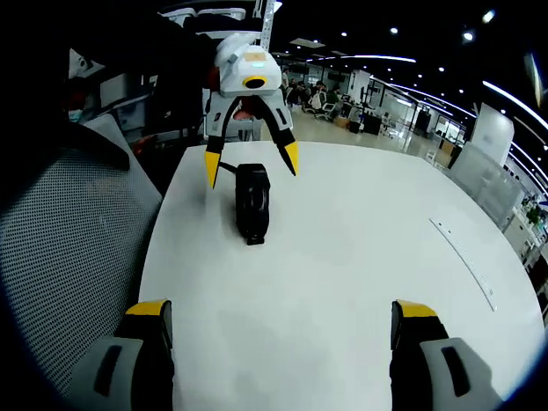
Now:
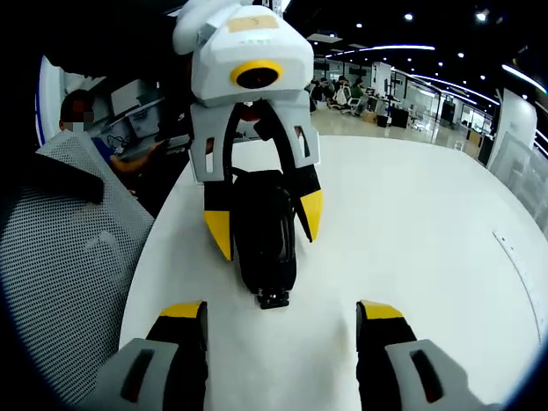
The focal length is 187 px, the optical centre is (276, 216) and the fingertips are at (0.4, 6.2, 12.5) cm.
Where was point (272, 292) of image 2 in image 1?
[255, 232]
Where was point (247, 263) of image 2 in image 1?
[239, 210]
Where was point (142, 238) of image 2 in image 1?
[152, 210]
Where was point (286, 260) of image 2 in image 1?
[263, 211]
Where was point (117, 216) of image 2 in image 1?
[135, 187]
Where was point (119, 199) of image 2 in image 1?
[136, 174]
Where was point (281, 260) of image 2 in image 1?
[260, 211]
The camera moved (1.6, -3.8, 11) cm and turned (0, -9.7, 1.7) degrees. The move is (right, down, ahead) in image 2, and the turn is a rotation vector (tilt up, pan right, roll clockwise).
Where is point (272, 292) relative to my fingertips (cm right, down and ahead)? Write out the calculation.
In image 1: (255, 232)
Lens distortion: too large to triangulate
Estimated depth ~ 14.1 cm
Right of the camera ~ -0.3 cm
Down from the camera ~ 6.1 cm
Offset = (right, down, depth) - fingertips = (-0.3, 6.1, 14.1) - (0.4, 6.2, 12.5) = (-0.7, -0.1, 1.6) cm
If I closed now, would that point be between the fingertips? no
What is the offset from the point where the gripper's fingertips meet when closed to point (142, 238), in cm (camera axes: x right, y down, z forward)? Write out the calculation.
In image 1: (152, 210)
Lens distortion: too large to triangulate
Estimated depth ~ 21.7 cm
Right of the camera ~ -19.3 cm
Down from the camera ~ 3.2 cm
Offset = (right, down, depth) - fingertips = (-19.3, 3.2, 21.7) - (0.4, 6.2, 12.5) = (-19.7, -3.0, 9.2) cm
If I closed now, would that point be between the fingertips? no
